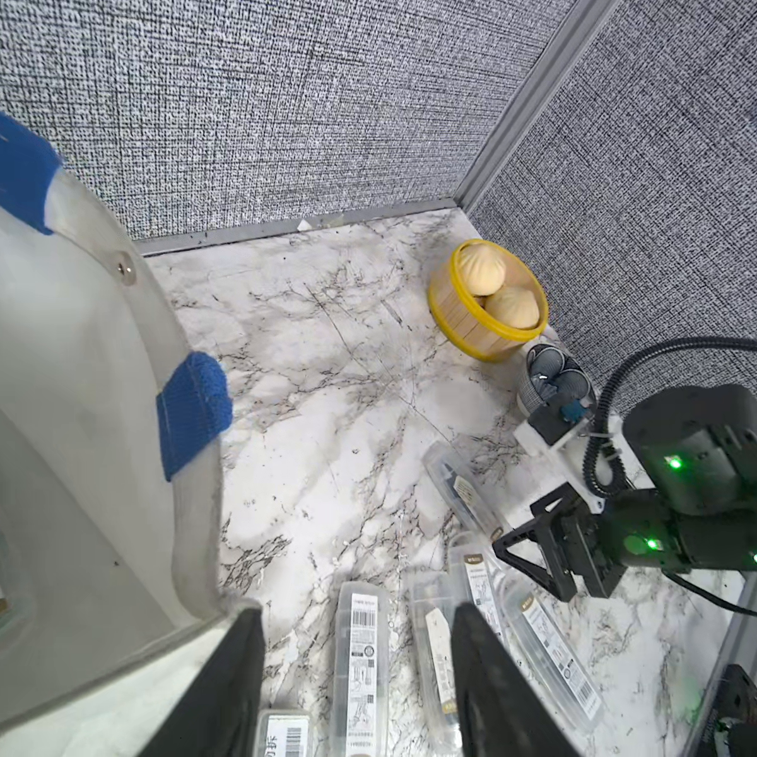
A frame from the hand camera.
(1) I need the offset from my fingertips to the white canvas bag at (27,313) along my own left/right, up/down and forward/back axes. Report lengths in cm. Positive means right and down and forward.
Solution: -18.3, -1.4, +16.9
